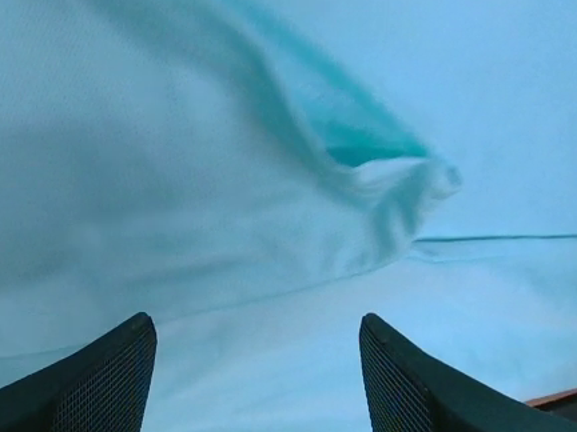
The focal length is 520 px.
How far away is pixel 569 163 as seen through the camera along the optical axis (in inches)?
10.40

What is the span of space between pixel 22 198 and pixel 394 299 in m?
0.169

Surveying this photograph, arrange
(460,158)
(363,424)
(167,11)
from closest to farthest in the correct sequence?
(167,11)
(460,158)
(363,424)

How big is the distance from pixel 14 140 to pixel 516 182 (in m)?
0.214

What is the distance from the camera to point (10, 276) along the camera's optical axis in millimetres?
170

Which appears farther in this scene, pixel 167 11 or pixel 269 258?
pixel 269 258

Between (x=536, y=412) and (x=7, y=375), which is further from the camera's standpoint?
(x=7, y=375)

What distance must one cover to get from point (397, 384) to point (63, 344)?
5.36 inches

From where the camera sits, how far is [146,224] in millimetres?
183

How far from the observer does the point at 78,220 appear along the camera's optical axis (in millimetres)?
171

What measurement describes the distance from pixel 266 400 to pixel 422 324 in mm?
90

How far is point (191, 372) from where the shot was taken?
0.219 metres

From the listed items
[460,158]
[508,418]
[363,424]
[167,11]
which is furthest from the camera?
[363,424]

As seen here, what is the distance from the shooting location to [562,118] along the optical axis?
24.9cm

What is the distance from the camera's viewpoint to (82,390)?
0.301 ft

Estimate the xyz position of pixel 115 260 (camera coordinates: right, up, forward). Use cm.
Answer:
(-6.1, -1.6, 18.3)

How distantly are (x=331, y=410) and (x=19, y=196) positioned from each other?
185 millimetres

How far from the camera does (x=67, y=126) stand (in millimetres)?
158

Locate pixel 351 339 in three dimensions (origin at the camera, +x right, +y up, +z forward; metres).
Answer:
(0.031, -0.060, 0.251)

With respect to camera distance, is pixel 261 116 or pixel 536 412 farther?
pixel 261 116

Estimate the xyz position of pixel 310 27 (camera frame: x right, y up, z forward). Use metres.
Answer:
(0.007, 0.063, 0.180)

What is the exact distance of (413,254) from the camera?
0.801ft

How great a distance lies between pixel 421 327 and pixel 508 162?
9.2 cm
